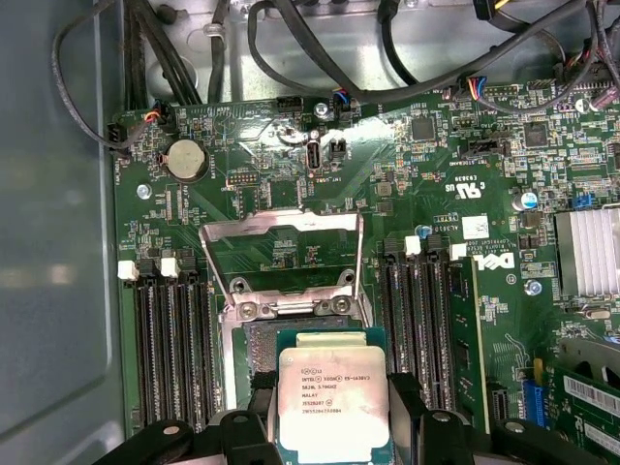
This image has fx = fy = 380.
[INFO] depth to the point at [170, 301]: 19 cm.
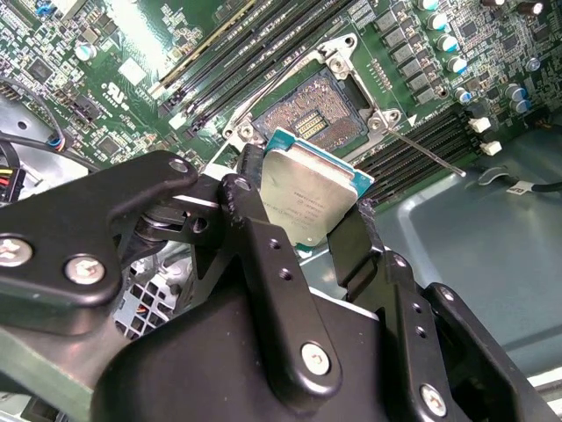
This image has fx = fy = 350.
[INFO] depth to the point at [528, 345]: 15 cm.
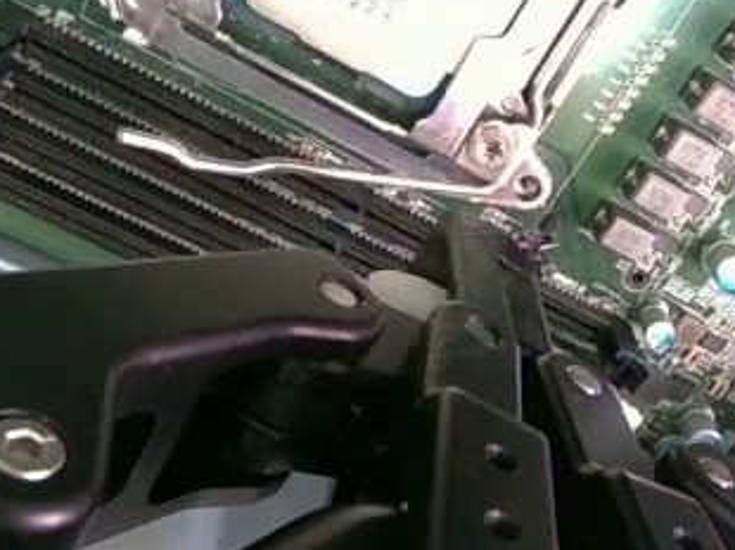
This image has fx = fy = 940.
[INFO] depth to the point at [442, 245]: 15 cm.
